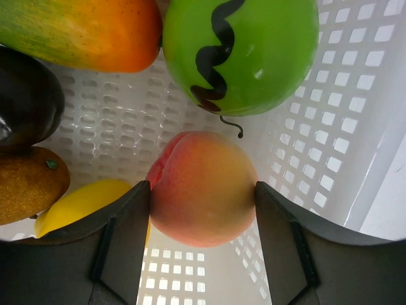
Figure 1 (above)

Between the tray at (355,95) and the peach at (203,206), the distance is 9.7 cm.
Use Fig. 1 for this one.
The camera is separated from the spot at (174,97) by 19.2 cm.
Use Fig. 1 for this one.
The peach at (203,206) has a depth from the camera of 13.0 cm.
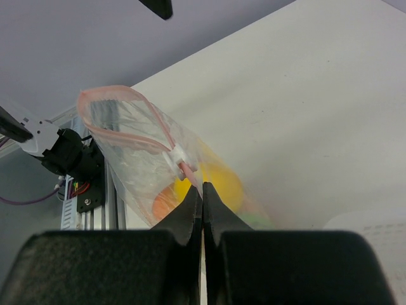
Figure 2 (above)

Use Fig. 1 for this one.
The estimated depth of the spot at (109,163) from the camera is 20.6 cm.
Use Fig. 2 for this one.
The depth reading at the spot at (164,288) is 3.6 cm.
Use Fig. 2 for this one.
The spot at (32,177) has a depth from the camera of 69.1 cm.
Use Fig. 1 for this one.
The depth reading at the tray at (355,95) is 12.5 cm.
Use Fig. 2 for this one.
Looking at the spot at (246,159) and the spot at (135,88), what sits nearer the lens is the spot at (246,159).
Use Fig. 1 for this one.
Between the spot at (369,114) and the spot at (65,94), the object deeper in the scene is the spot at (65,94).
